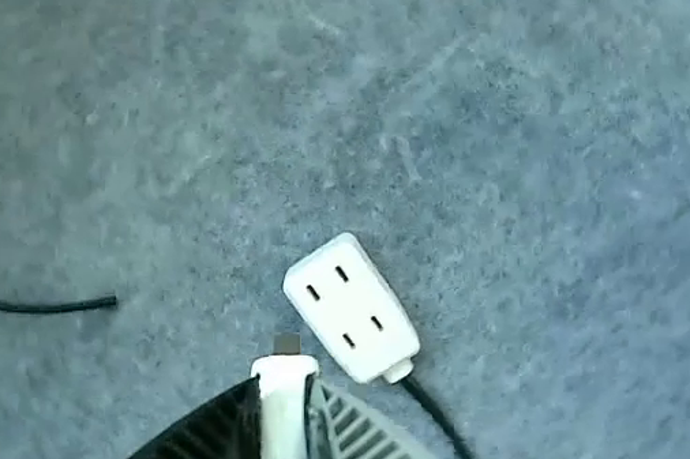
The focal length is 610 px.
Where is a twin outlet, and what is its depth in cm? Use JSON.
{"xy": [351, 311], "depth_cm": 21.6}
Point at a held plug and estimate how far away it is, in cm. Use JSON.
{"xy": [282, 446], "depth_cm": 13.3}
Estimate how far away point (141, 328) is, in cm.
24.7
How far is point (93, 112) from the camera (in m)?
0.23
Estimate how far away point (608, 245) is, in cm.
22.0
